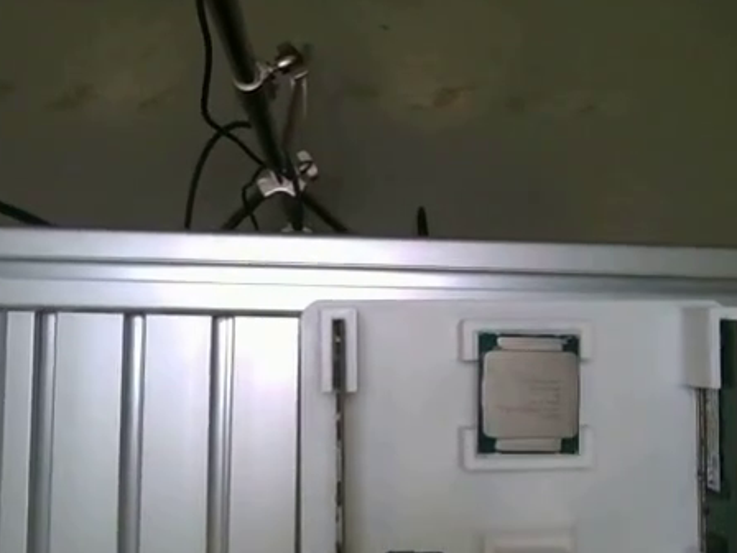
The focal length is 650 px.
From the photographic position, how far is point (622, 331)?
0.955 feet

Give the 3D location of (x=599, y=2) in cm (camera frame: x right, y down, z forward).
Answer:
(43.7, -51.5, 125.9)

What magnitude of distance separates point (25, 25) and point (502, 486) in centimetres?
123.8

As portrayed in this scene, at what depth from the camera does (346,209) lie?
1156 mm

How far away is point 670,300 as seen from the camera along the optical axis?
0.977 ft

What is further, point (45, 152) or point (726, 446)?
point (45, 152)

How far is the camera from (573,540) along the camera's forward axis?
0.278 meters

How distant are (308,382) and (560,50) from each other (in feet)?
3.709

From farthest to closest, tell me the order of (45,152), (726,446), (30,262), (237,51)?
1. (45,152)
2. (237,51)
3. (30,262)
4. (726,446)

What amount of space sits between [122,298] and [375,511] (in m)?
0.147

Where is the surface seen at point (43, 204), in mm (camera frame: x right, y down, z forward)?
(-559, -122, 1121)

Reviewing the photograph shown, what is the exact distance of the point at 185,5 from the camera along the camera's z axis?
119.9 centimetres

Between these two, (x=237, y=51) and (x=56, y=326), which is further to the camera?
(x=237, y=51)

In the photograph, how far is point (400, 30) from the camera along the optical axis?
1222 mm

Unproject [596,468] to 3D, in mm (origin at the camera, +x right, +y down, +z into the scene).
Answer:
(102, 86, 282)

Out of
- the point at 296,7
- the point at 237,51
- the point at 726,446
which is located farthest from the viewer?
the point at 296,7

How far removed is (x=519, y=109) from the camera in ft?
3.979

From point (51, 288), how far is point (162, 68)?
38.98 inches

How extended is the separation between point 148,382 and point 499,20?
3.735ft

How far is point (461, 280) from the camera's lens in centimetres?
30.0

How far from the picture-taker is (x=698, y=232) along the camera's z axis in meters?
1.195

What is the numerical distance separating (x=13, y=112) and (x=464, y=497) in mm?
1156

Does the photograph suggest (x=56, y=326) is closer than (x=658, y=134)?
Yes
